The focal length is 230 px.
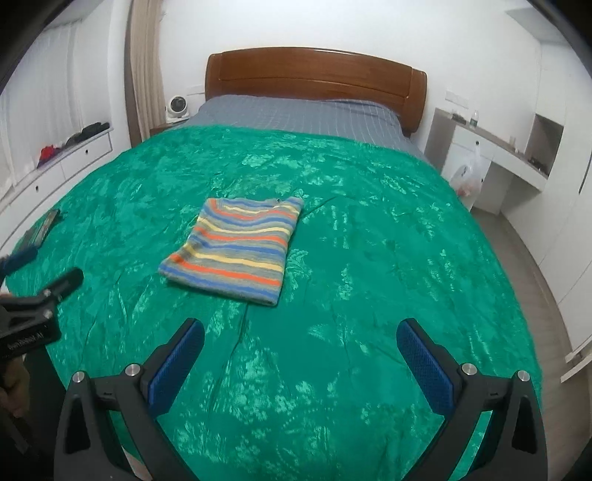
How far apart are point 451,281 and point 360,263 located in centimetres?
19.0

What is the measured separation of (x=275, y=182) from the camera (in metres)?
0.568

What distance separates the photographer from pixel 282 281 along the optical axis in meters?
0.332

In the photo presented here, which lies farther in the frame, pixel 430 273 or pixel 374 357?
pixel 430 273

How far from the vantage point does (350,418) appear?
0.203 metres

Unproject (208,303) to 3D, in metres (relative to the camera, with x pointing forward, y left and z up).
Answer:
(0.293, 0.125, -0.070)

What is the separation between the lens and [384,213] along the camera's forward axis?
502mm

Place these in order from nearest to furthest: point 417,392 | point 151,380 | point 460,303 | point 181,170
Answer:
point 151,380 < point 417,392 < point 460,303 < point 181,170

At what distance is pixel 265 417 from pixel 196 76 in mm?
2423

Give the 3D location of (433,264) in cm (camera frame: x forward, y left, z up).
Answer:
(39.1, -26.2, -2.3)

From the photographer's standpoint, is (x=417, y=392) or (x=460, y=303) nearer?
(x=417, y=392)

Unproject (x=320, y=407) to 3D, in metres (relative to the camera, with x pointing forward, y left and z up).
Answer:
(0.211, -0.023, -0.173)

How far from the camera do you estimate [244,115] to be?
1199 millimetres

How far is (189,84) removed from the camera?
155.4cm

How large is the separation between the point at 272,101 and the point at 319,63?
19.45 inches

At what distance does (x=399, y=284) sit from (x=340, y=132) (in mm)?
1007

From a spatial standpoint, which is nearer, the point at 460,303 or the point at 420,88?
the point at 460,303

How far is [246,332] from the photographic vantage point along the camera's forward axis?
0.270 metres

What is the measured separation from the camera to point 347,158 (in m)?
0.752

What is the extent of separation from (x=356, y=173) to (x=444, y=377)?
674mm

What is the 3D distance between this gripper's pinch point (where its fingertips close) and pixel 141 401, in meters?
0.097

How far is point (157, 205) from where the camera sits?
46.2 cm

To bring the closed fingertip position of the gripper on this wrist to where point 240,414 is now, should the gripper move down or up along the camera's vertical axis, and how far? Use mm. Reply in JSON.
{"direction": "down", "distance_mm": 139}

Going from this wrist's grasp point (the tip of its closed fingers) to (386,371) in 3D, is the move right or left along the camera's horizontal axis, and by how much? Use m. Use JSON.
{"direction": "right", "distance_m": 0.108}

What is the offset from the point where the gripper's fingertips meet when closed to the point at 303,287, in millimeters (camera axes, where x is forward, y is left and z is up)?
(201, -5, -14)

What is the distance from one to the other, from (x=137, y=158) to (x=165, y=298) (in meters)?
0.773

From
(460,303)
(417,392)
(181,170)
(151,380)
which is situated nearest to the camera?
(151,380)
